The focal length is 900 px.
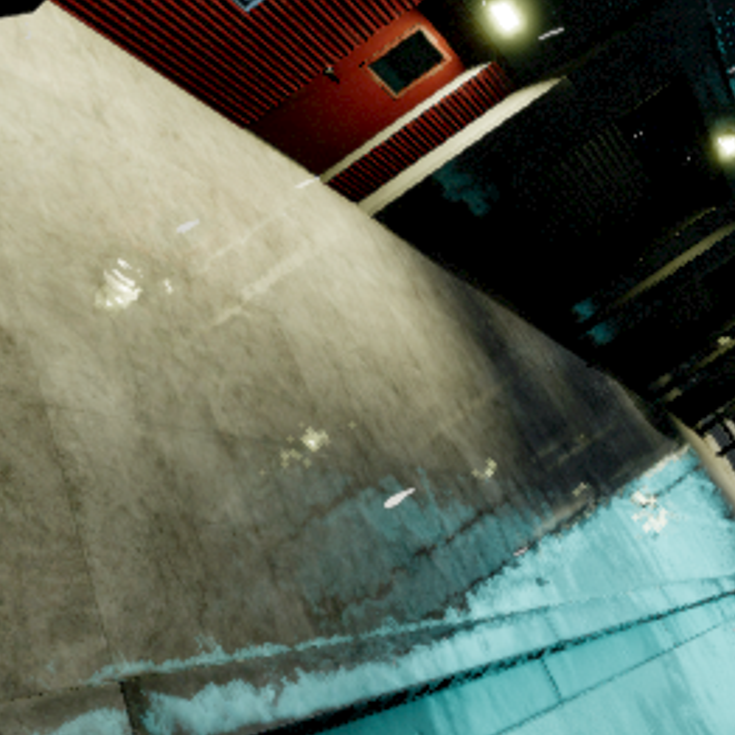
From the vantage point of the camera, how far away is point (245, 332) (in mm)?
6589

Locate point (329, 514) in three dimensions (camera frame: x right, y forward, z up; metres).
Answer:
(-0.18, 6.13, -0.87)

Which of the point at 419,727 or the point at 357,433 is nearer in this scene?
the point at 419,727

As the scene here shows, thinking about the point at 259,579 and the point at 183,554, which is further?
the point at 259,579

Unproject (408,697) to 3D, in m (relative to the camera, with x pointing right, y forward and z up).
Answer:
(0.32, 5.98, -1.93)

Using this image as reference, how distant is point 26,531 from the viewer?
4076mm

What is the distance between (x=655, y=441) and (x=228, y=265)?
16008 millimetres

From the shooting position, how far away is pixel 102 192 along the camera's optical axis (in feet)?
19.8

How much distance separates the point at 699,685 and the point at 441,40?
30.2 feet

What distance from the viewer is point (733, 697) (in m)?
13.7

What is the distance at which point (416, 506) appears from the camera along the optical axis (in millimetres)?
7328

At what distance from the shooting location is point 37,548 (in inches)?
160

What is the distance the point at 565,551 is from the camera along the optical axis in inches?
389

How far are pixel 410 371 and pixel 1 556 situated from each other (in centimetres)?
546

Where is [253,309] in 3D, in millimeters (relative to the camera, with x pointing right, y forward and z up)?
(-774, 6901, 472)

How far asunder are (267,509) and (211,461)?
17.8 inches

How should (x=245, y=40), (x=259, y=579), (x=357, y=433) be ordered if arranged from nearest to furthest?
(x=259, y=579), (x=357, y=433), (x=245, y=40)

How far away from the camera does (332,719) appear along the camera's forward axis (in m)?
5.19

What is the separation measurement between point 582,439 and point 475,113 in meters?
5.85

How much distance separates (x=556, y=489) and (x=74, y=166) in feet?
23.3

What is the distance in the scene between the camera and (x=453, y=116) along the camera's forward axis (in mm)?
10301

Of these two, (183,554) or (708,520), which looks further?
(708,520)

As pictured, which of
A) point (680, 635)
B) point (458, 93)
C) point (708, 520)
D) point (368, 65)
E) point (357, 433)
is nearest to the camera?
point (357, 433)
